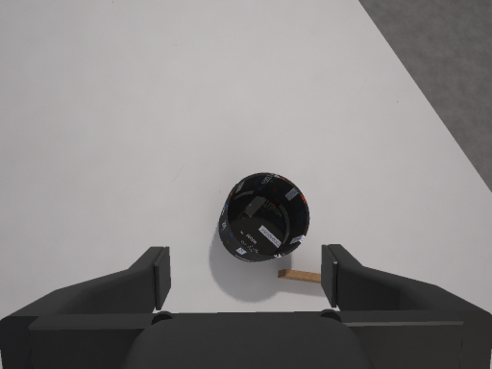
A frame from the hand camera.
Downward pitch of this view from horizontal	70 deg
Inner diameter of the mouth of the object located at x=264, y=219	0.088 metres
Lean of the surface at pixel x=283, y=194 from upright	2 deg
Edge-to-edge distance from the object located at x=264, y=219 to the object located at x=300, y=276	0.017 metres
